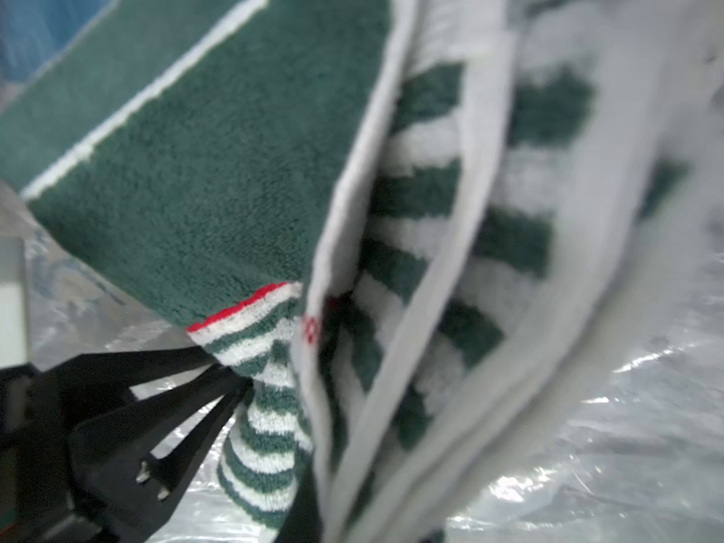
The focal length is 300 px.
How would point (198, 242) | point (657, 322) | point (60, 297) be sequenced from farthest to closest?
point (60, 297), point (657, 322), point (198, 242)

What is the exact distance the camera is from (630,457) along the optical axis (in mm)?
158

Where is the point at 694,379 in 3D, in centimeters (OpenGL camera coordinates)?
(15.4, -4.7, -14.2)

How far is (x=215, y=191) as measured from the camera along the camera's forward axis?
8.3 centimetres

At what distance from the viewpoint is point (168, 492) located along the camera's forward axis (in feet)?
0.455

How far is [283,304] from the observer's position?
0.109 m

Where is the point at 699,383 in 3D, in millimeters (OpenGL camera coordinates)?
(156, -48, -142)

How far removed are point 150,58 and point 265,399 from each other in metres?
0.120

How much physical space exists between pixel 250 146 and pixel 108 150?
43 millimetres

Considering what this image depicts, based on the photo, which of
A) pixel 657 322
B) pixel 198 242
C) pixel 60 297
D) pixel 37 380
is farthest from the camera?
pixel 60 297

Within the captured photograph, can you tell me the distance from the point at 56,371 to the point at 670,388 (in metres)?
0.270

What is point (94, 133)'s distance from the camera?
0.271 ft

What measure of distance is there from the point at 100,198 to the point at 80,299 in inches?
6.83

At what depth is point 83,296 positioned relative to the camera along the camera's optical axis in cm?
20.9

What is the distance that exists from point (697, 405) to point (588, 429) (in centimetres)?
4.7

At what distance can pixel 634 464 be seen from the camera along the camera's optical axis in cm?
15.8

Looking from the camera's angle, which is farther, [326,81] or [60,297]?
[60,297]

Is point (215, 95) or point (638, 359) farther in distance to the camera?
point (638, 359)

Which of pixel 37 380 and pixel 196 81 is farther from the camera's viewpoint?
pixel 37 380

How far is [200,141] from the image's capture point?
7.7 cm

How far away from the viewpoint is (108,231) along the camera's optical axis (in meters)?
0.096

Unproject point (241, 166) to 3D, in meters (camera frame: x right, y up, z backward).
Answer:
(-0.031, 0.025, -0.078)

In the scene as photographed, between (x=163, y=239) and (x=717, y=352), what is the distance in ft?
0.759
